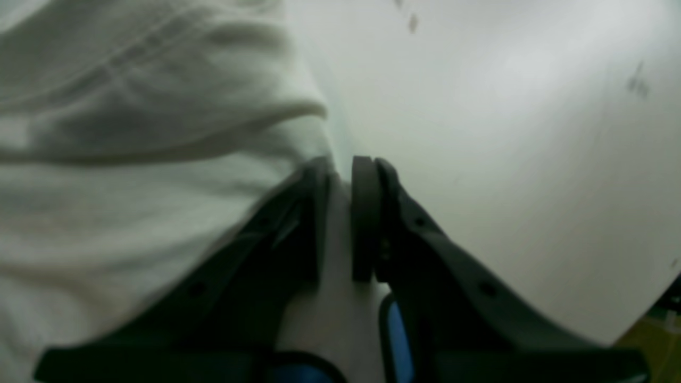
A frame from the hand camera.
Estimate depth: the point at (291, 226).
It's 3.3 inches away.
how far between the point at (72, 49) and the point at (74, 250)
Somewhere around 3.0 inches.
How big is the depth gap between the point at (72, 49) and the point at (262, 235)?
Roughly 1.3 inches.
Find the depth of the point at (420, 226).
Estimated at 3.2 inches.
